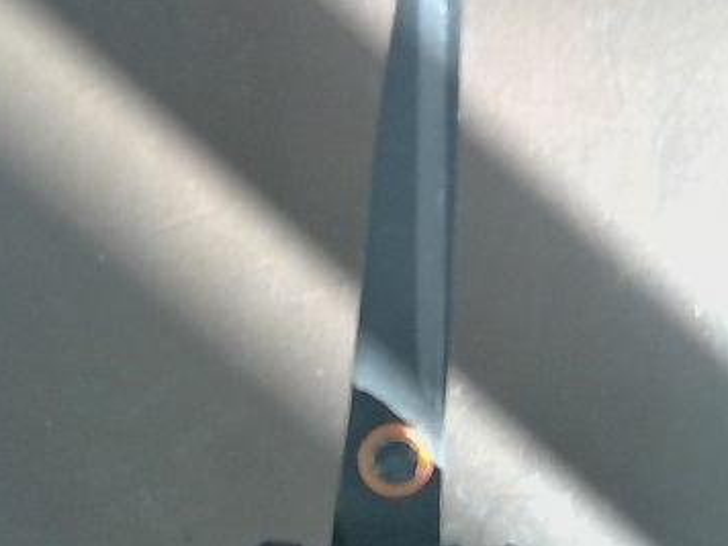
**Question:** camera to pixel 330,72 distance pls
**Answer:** Maybe 177 mm.

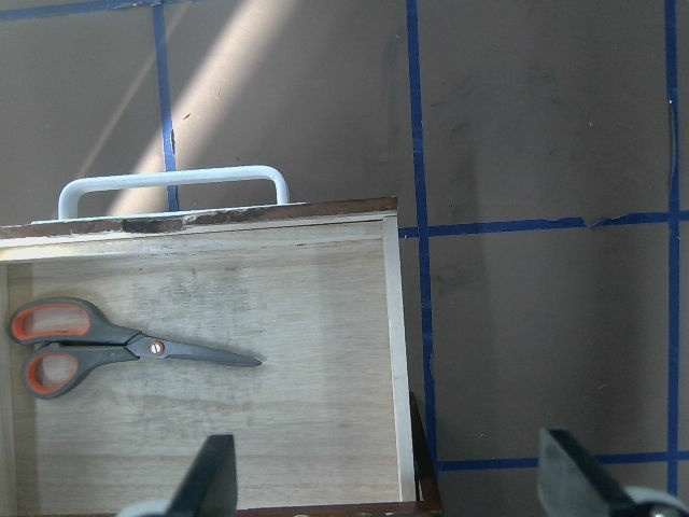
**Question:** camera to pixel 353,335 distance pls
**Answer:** Maybe 380 mm.

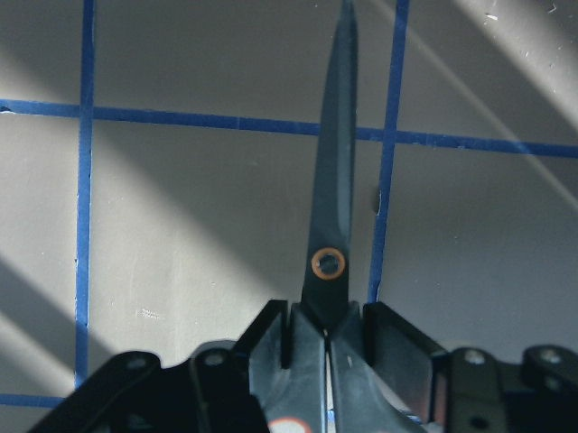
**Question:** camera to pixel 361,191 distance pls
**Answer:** Maybe 341 mm.

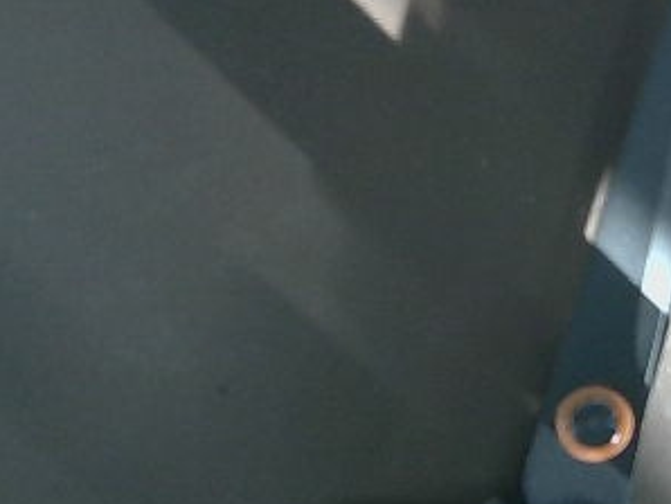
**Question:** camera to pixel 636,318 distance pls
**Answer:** Maybe 140 mm.

